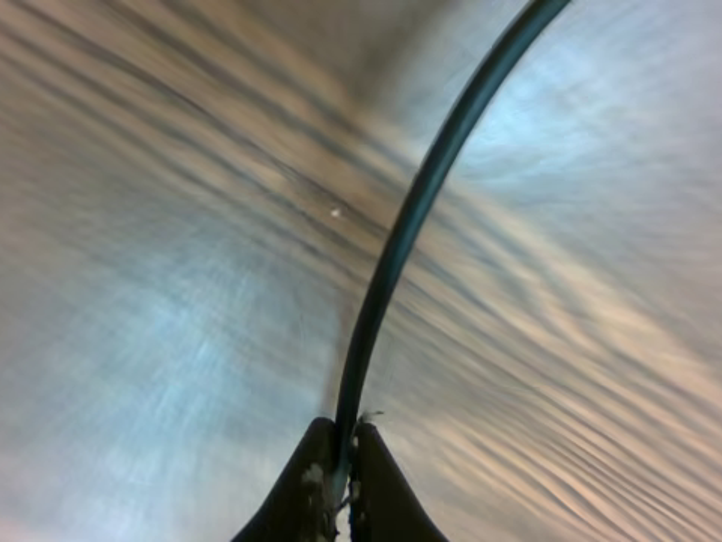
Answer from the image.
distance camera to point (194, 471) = 120 mm
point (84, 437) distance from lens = 115 mm
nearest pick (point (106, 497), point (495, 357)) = point (495, 357)
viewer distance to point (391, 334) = 98 mm
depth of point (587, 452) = 116 mm
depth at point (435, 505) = 125 mm
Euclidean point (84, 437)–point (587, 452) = 120 mm
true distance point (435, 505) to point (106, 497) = 85 mm
